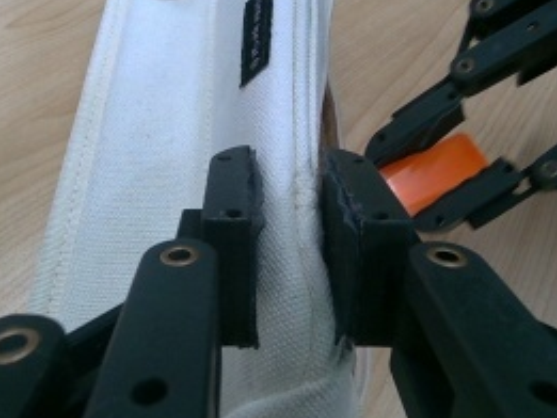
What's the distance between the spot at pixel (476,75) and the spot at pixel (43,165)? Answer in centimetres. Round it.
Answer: About 17 cm apart.
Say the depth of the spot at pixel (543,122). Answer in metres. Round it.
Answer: 0.28 m, roughly.
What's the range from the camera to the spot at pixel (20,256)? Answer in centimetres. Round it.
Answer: About 17 cm from the camera.
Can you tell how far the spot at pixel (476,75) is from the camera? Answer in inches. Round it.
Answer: Somewhere near 6 in.
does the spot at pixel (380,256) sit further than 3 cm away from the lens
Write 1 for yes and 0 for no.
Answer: 1
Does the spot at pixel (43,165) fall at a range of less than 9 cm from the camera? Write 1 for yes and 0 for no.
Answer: 0
